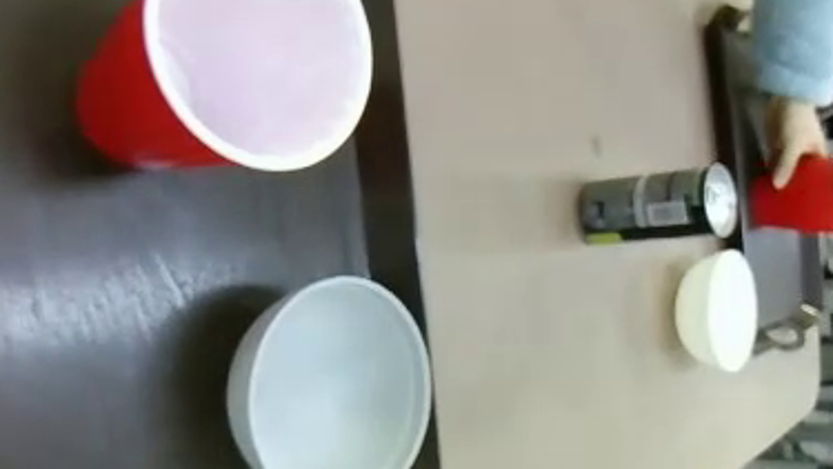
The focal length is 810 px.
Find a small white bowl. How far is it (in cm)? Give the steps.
Pixel: (716, 307)
Edge pixels: (716, 254), (716, 365)
Apparent span = 365 − 254 = 111 px
Physical span ≈ 11.1 cm
Distance = focal length × physical span ÷ apparent span = 810 × 11.1 ÷ 111 = 81.0 cm
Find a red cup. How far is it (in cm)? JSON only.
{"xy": [820, 203], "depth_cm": 83.7}
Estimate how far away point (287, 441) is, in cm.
40.9
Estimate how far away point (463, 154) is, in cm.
54.6
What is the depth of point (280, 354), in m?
0.407
